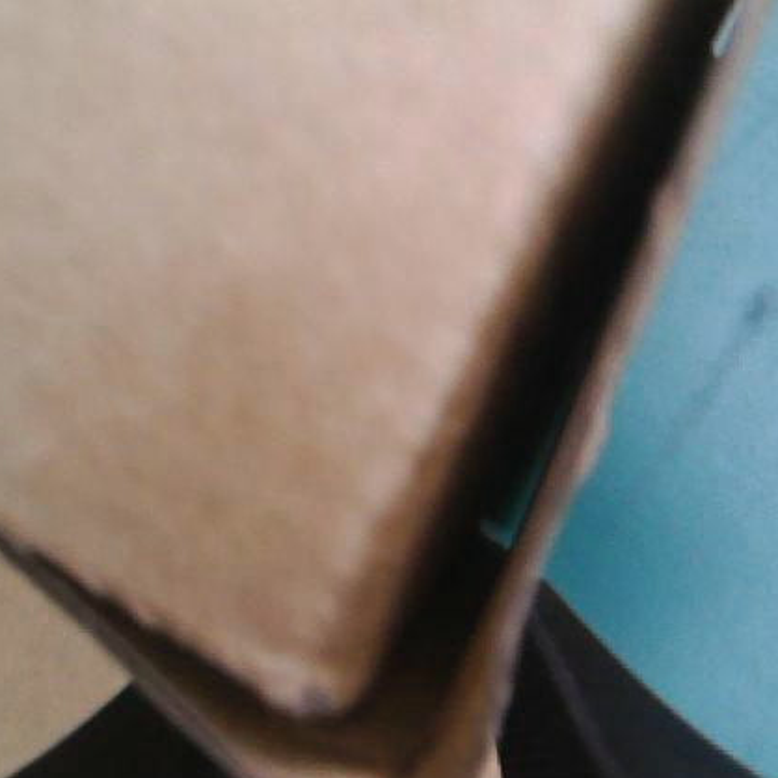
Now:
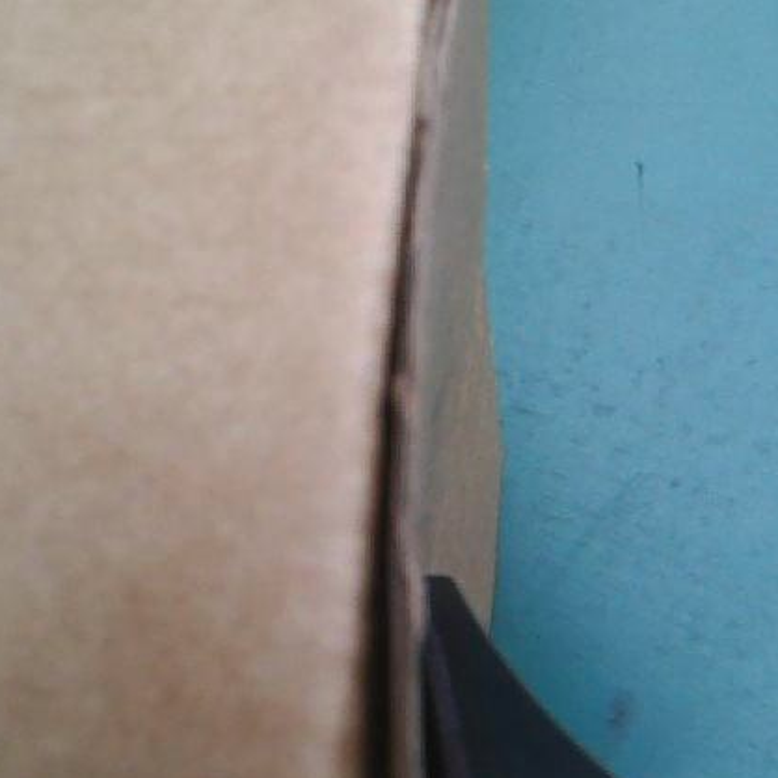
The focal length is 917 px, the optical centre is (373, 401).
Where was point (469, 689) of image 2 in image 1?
on the gripper
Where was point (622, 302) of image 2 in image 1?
out of view
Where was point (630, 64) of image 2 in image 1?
out of view
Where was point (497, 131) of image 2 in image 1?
out of view
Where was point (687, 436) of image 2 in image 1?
out of view
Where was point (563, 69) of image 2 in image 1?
out of view
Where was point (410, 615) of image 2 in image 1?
on the gripper
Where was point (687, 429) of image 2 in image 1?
out of view
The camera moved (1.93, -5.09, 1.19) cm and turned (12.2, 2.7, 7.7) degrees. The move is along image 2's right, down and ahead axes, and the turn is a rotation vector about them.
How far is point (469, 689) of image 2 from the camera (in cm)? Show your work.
Same point in image 1: it moves with the camera, so can't triangulate
Estimated depth ≈ 8.9 cm
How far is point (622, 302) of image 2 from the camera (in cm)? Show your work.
Same point in image 1: out of view, so can't triangulate
Estimated depth ≈ 23.8 cm
